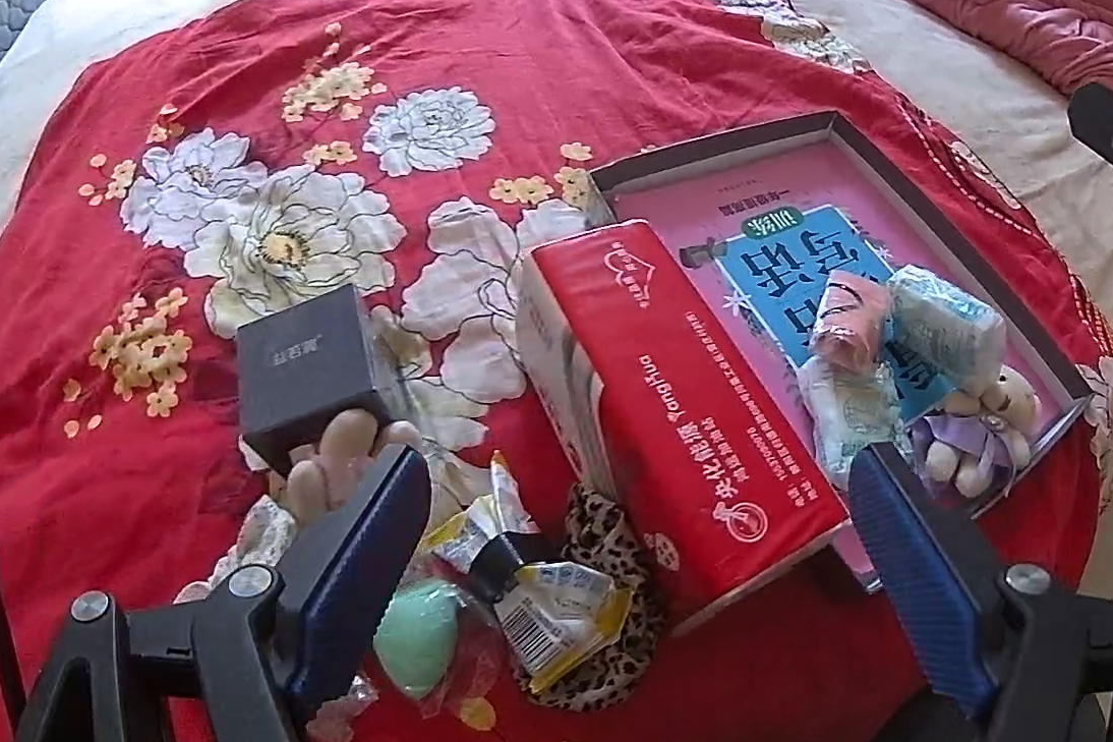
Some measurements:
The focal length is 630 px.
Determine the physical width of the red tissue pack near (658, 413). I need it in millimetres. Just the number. 91
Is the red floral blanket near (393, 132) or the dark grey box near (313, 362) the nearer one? dark grey box
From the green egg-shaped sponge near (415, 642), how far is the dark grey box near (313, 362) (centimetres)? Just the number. 13.9
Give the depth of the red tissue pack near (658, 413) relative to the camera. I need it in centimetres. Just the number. 24.8
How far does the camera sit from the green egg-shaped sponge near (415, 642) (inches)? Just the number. 8.9
